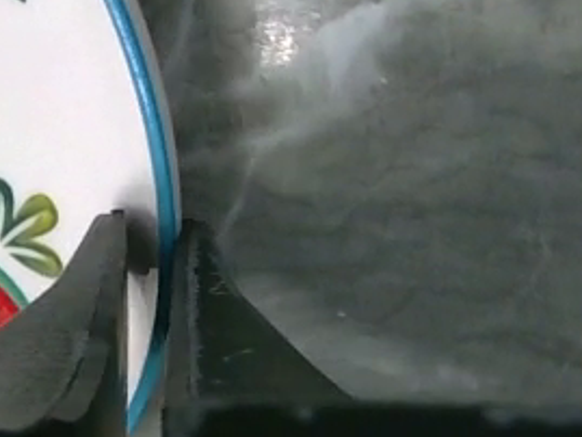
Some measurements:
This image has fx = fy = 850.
What's the distance from my viewpoint to the spot at [187, 89]? (in m) about 0.147 metres
Guess how far the spot at [16, 53] is from the lens. (in m) about 0.144 metres
quick q: the spot at [78, 197] under 0.3 metres from the cam? (yes/no) yes
I'd like to know which is nearer the camera: the spot at [433, 435] or the spot at [301, 195]. the spot at [433, 435]
How far away does the spot at [316, 109] sit from the point where this was shot? (in m) about 0.141 metres
The spot at [340, 29]: less than 0.061 metres from camera? (yes/no) no
